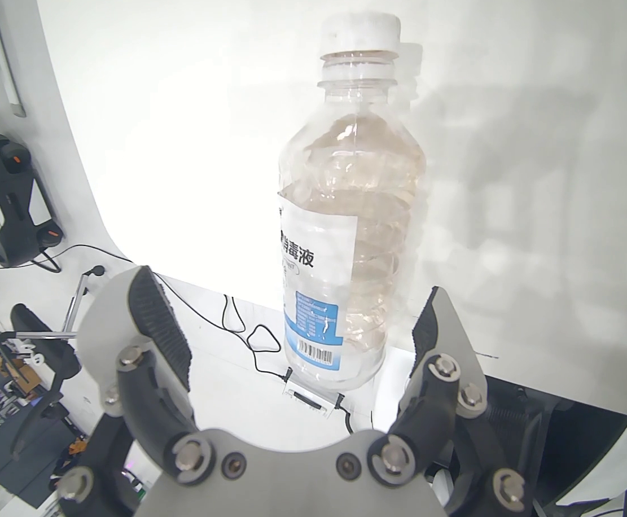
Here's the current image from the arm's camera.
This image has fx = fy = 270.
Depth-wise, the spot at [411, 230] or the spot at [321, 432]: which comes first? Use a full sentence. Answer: The spot at [411, 230] and the spot at [321, 432] differ in depth, and the closer of them is the spot at [411, 230].
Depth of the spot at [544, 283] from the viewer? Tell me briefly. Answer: The scene depth at the spot at [544, 283] is 6 inches.
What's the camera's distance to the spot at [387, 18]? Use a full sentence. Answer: The distance from the camera to the spot at [387, 18] is 3 inches.
